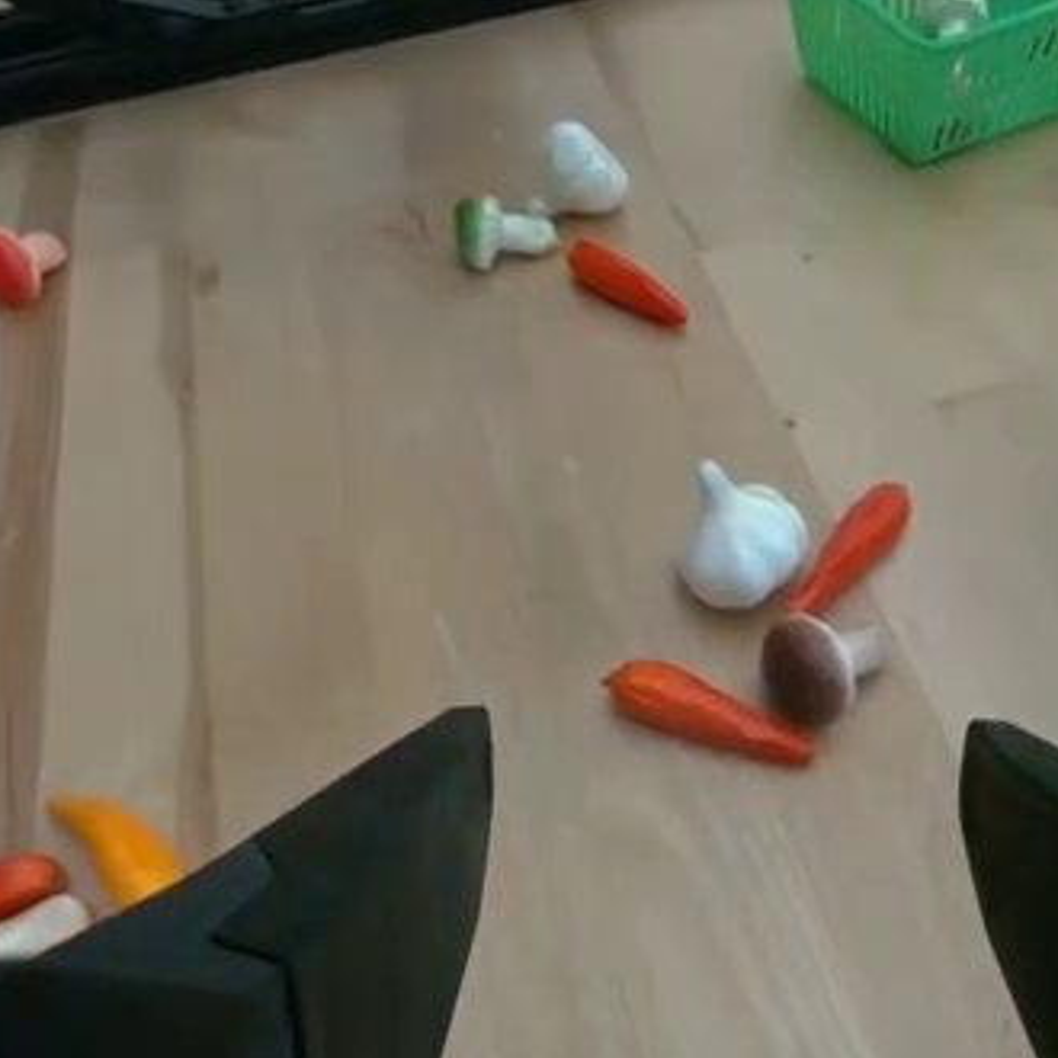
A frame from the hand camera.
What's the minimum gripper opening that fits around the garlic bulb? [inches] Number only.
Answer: 1.2
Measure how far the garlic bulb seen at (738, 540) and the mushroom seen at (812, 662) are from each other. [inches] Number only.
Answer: 1.6
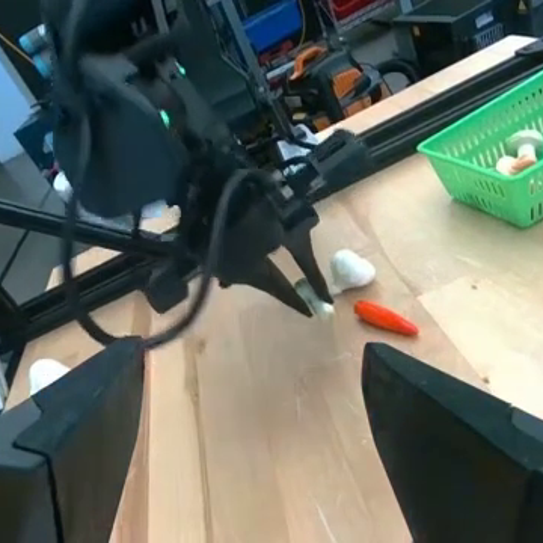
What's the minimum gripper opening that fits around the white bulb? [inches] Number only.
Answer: 1.3
